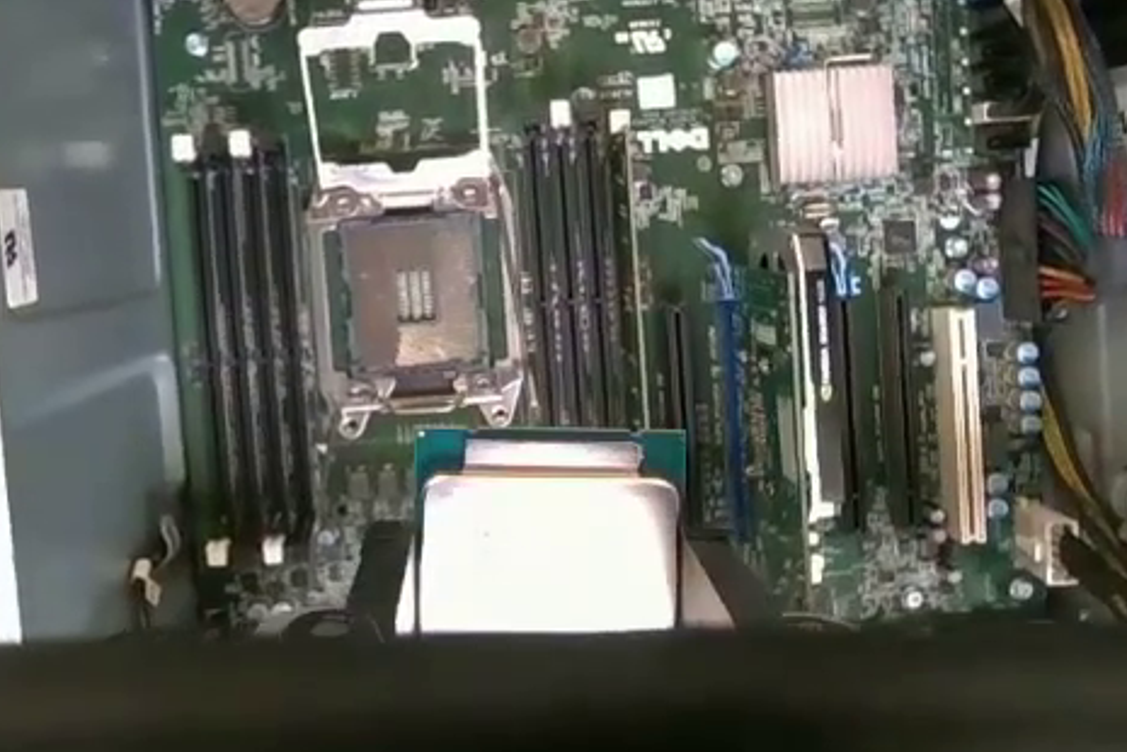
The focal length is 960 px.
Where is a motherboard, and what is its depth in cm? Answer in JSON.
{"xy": [595, 158], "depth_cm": 35.1}
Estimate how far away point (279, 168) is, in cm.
35.5
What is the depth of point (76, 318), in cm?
27.8
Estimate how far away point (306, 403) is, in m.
0.358
